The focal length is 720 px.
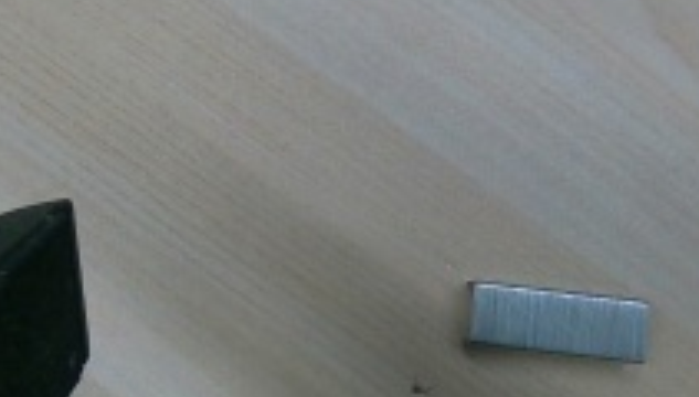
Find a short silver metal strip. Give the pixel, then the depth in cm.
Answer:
(558, 322), 14.3 cm

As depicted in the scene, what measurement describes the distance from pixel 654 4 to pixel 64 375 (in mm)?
143

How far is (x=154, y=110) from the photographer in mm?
155

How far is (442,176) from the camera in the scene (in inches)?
6.09

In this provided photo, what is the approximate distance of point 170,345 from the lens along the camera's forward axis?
0.148 meters

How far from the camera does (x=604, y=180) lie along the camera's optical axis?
0.155 metres

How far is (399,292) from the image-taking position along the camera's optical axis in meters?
0.151

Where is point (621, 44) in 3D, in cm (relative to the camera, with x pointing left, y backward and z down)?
(-6.1, -16.0, -3.4)

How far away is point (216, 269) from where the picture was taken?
15.1cm

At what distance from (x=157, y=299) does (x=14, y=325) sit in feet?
0.248

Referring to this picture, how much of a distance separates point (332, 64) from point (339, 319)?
0.055 metres

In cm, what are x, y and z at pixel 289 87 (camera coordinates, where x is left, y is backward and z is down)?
(1.3, -15.7, -2.4)

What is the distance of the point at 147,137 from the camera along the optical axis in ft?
0.507

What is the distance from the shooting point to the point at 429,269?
0.152 metres

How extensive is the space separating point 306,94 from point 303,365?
58mm
